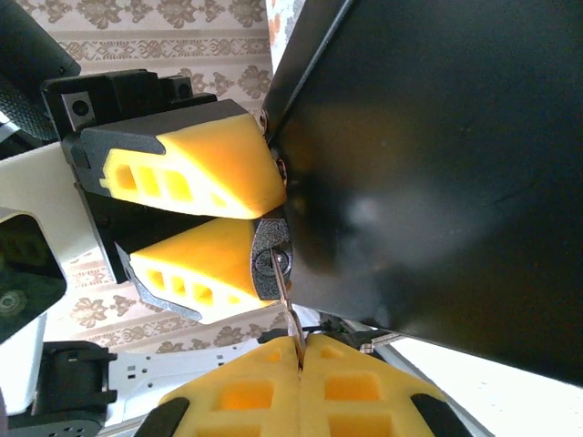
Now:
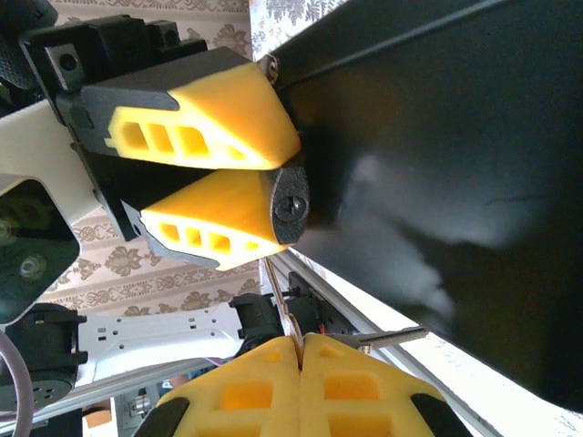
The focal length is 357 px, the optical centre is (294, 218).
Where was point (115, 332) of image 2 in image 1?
[144, 370]
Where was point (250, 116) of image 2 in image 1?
[237, 162]
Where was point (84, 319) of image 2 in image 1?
[114, 356]
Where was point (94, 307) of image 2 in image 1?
[129, 343]
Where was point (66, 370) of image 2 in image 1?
[96, 410]
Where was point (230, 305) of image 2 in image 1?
[259, 341]
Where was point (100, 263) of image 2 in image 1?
[135, 300]
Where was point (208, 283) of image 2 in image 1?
[239, 318]
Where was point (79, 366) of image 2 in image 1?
[109, 405]
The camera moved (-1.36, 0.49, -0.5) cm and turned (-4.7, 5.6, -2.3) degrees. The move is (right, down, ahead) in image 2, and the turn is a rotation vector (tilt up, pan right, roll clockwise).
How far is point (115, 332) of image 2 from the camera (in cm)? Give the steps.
Match in image 1: (144, 370)
Lens distortion: small
Without the rotation = (144, 370) rotated by (4.7, -5.6, 2.3) degrees = (101, 336)
Shift in x = 101 - 115 = -14 px
Pixels from centre = 101 - 294 = -193 px
Depth = (focal length * move right - pixels from centre * move ahead) / shift = (357 * (-1.36) - (-193) * (-0.5)) / (-14) = (-485.52 - 96.5) / (-14) = -582.02 / (-14) = 41.6 cm
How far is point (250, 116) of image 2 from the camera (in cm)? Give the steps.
Match in image 1: (237, 162)
Lens distortion: small
Without the rotation = (237, 162) rotated by (4.7, -5.6, 2.3) degrees = (202, 127)
Shift in x = 202 - 250 = -48 px
Pixels from centre = 202 - 294 = -92 px
Depth = (focal length * move right - pixels from centre * move ahead) / shift = (357 * (-1.36) - (-92) * (-0.5)) / (-48) = (-485.52 - 46) / (-48) = -531.52 / (-48) = 11.1 cm
